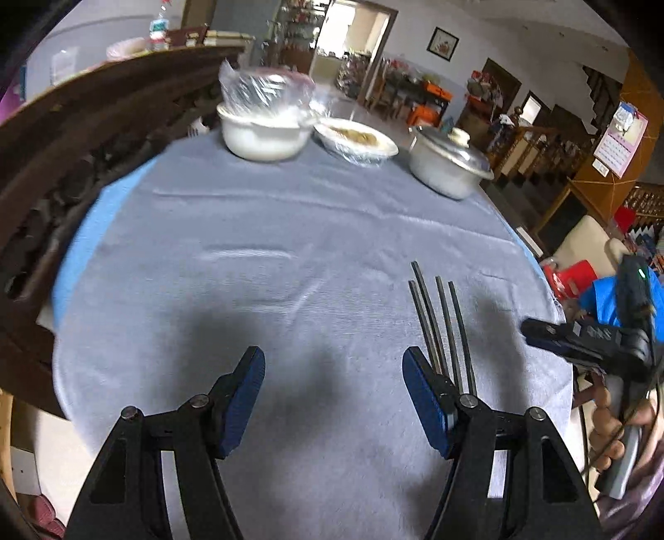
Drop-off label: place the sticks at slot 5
(1) What depth would a depth sensor at the camera report for the point at (389,70), in inches? No need to be exact. Say it as you would aloud.
Solution: One hundred eighteen inches
(2) Estimate the distance from the camera to the point at (381,321). I need it in inches. No need to be exact. Say it as you would aloud.
Solution: Ten inches
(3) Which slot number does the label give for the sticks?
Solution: Slot 5
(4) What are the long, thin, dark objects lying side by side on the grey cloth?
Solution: They are thin sticks that look like chopsticks.
(5) What's the range from the camera to the point at (354,241), in inches? No need to be exact. Say it as you would aloud.
Solution: Thirteen inches
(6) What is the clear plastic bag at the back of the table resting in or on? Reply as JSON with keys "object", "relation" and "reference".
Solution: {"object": "clear plastic bag", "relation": "on", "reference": "white pot"}
(7) The chopsticks located at (449,329) closer than 20 inches to the lens?
Solution: Yep
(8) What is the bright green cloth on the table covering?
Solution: The cloth is grey, not green; it covers the tabletop.
